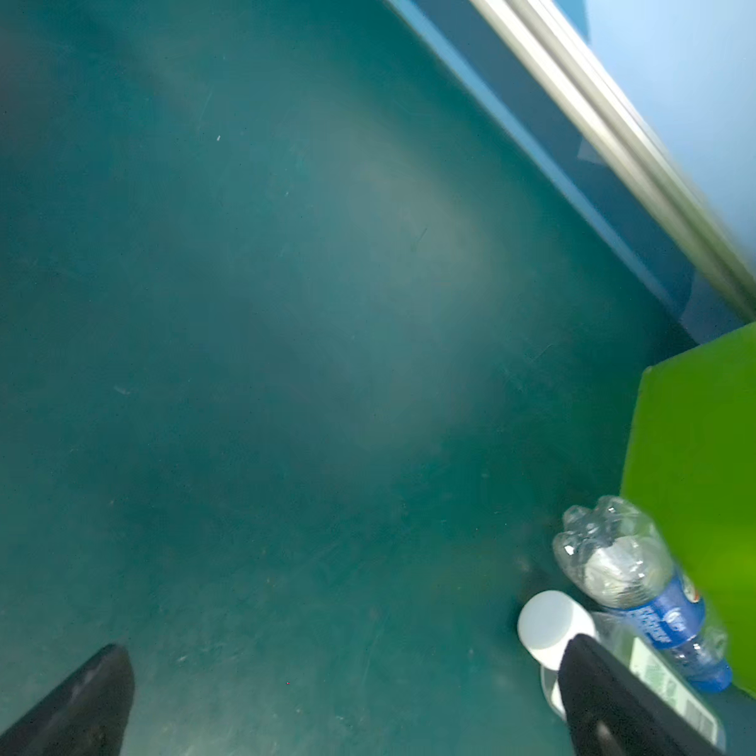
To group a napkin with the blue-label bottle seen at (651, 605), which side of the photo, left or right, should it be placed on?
right
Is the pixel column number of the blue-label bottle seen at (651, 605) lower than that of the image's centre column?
no
